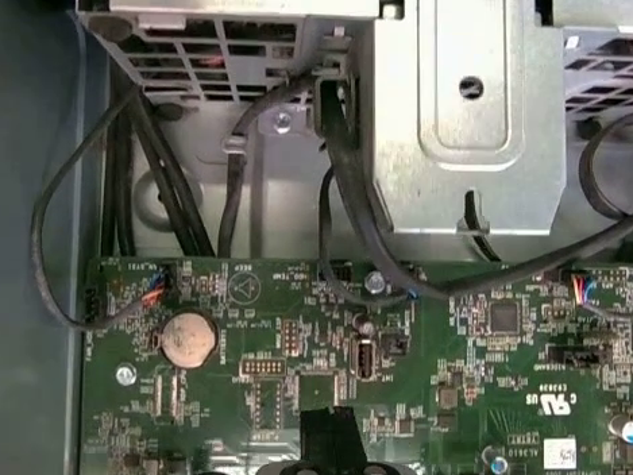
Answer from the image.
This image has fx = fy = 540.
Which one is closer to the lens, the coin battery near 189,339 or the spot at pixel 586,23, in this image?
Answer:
It's the spot at pixel 586,23.
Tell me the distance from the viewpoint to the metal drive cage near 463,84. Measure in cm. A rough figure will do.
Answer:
About 13 cm from the camera.
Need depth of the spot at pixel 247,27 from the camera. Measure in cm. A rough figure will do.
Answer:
Roughly 14 cm.
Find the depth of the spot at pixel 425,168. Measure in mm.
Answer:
That's 129 mm.
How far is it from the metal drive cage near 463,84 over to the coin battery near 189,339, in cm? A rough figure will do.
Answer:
My estimate is 13 cm.
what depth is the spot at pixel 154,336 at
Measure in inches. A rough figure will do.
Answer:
8 in, roughly.
